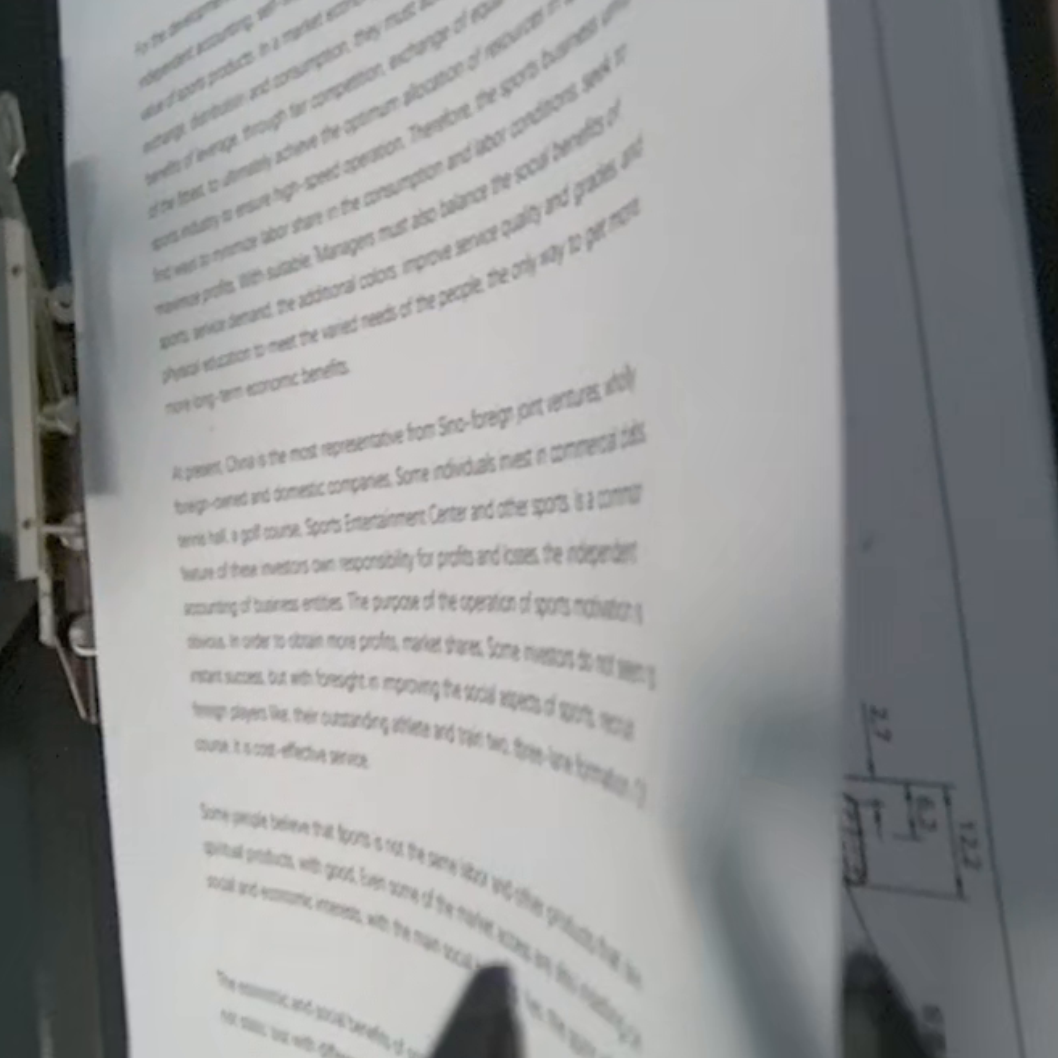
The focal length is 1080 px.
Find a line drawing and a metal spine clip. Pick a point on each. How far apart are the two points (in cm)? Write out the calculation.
Line drawing: pixel (929, 838), depth ≈ 12.8 cm
Metal spine clip: pixel (28, 387), depth ≈ 24.5 cm
Offset in the image plane ≈ 18.2 cm
Depth offset = 24.5 - 12.8 = 11.7 cm
Total distance = sqrt(offset in the image plane^2 + depth offset^2) = sqrt(18.2^2 + 11.7^2) = 21.6 cm
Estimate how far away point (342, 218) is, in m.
0.184
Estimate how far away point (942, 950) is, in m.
0.127
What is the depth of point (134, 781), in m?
0.229
